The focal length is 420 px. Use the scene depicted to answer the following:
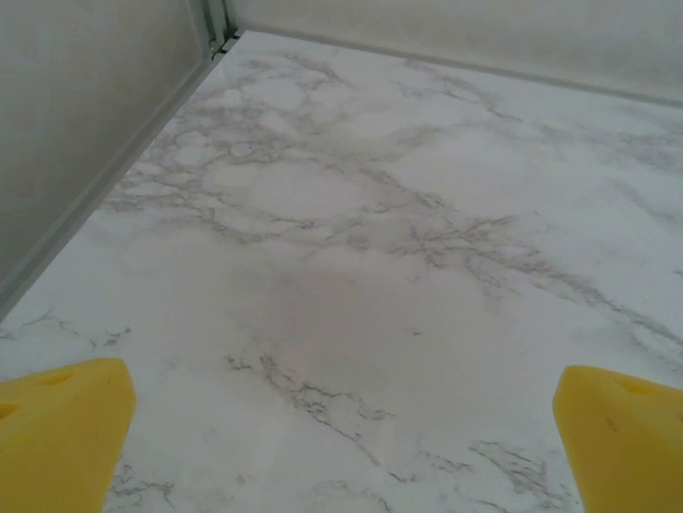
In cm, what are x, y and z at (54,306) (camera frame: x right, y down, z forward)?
(-17.7, 3.1, 25.6)

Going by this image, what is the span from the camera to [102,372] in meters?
0.088

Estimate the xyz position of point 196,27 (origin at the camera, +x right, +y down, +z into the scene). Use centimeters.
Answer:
(-15.4, -24.7, 44.6)

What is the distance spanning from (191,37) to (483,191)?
34.9cm

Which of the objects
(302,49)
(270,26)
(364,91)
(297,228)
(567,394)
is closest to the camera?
(567,394)

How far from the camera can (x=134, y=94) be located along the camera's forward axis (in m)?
0.380

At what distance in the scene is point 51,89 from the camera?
1.024 ft

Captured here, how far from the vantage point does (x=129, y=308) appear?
0.837 feet

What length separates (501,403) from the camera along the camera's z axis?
223 millimetres

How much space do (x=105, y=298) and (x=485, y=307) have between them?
9.31 inches

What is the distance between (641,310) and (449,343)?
0.407 ft

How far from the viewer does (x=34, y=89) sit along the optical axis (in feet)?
0.985

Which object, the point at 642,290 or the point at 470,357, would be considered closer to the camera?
the point at 470,357

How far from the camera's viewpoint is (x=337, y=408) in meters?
0.222

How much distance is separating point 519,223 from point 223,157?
0.748ft

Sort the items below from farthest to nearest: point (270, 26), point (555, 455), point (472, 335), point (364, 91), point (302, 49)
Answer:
point (270, 26), point (302, 49), point (364, 91), point (472, 335), point (555, 455)

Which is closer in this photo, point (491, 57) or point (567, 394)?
point (567, 394)

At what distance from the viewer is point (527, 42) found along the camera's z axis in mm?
395

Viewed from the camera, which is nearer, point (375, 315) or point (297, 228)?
point (375, 315)

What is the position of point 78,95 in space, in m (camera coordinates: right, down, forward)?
(-0.212, -0.130, 0.334)

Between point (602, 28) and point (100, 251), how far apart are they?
0.451 m

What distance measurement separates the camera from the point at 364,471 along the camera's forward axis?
0.205m

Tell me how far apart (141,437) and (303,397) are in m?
0.086
